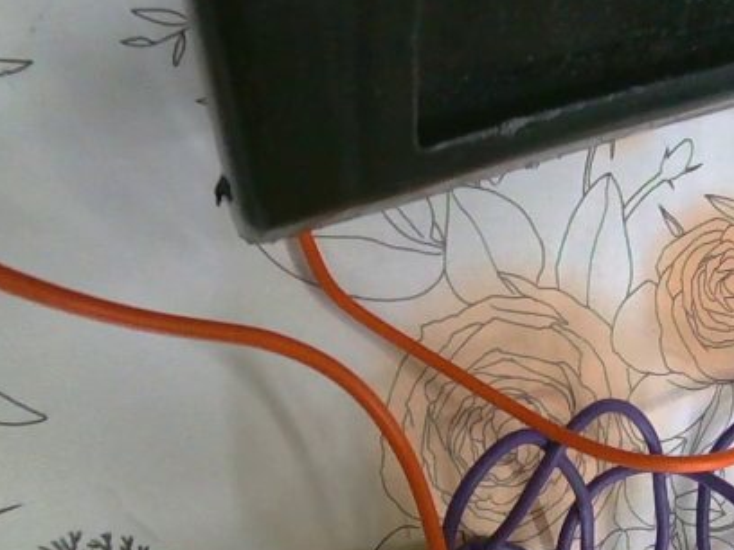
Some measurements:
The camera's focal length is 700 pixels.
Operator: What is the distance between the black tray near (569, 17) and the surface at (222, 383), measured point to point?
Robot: 0.057 m
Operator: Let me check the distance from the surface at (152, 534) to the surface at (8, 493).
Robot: It comes to 0.017 m.
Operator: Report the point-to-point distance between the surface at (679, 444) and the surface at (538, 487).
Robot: Around 0.026 m.
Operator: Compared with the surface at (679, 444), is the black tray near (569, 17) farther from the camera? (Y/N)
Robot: N
